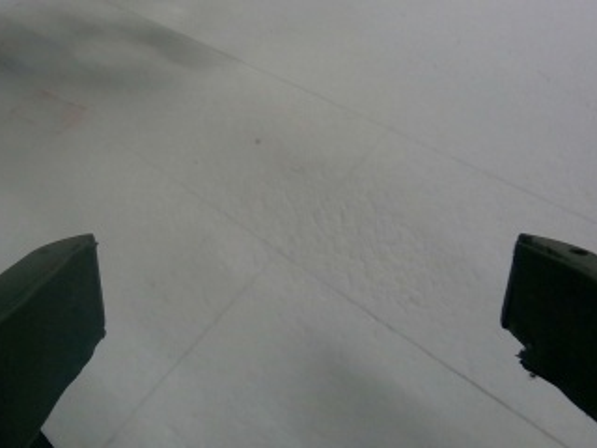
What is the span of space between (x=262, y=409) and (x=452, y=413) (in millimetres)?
67

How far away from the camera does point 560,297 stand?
8.0 centimetres

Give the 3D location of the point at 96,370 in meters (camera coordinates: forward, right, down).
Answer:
(0.152, -0.079, 0.057)

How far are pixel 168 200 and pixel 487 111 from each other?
17.6cm

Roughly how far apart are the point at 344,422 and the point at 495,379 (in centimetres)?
5.7

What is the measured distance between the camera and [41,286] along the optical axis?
64 millimetres

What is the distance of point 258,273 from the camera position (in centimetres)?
17.5

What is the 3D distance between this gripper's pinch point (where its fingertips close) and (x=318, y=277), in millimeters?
64

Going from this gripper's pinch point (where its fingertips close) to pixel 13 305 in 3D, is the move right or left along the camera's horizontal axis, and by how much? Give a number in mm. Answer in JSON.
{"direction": "left", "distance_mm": 43}

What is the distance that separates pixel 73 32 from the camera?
0.911ft

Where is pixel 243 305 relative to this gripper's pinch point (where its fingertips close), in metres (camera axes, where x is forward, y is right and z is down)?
(0.054, -0.022, 0.027)

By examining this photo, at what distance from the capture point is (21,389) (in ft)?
0.194

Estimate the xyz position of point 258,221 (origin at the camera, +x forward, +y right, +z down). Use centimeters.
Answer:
(18.9, -1.9, -0.1)

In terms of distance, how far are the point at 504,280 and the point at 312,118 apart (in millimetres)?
123

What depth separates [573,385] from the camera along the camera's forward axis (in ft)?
0.260

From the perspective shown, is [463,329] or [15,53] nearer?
[463,329]

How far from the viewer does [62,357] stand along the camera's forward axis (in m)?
0.070

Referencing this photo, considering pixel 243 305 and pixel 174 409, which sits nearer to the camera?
pixel 174 409

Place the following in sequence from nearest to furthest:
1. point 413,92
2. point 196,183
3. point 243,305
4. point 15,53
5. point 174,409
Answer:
point 174,409 → point 243,305 → point 196,183 → point 413,92 → point 15,53

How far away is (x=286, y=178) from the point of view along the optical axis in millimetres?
203

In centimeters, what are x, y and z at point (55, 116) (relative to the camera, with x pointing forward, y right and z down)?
(22.9, -14.5, -6.4)

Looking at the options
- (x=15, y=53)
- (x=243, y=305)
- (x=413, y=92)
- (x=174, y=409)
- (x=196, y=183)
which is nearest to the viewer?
(x=174, y=409)

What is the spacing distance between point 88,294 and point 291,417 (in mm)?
95

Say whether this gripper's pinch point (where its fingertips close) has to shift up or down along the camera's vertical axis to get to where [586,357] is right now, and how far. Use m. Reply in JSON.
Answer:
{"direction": "down", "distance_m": 0.017}

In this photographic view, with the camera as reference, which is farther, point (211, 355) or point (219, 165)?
point (219, 165)

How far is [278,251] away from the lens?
0.181 m

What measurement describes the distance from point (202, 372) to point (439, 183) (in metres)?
0.137
